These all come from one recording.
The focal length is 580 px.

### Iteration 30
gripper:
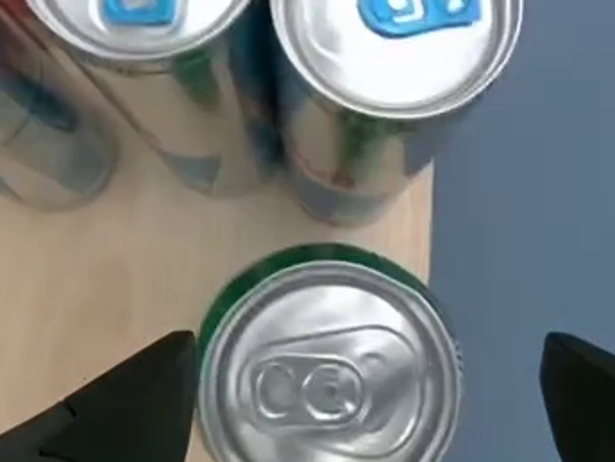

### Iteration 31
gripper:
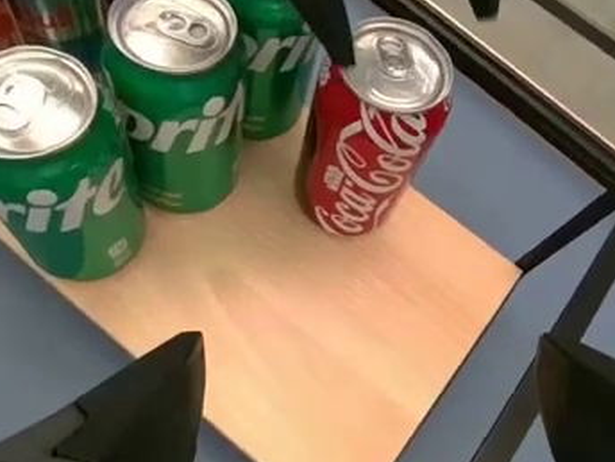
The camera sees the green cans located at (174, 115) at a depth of 264 mm.
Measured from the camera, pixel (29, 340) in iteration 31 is 345 mm away.
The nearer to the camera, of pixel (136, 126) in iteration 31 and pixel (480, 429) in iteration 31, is pixel (136, 126) in iteration 31.
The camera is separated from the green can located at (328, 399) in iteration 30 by 121 mm.
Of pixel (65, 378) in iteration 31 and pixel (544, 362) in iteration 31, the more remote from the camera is pixel (65, 378) in iteration 31.
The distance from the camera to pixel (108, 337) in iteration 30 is 242 mm.
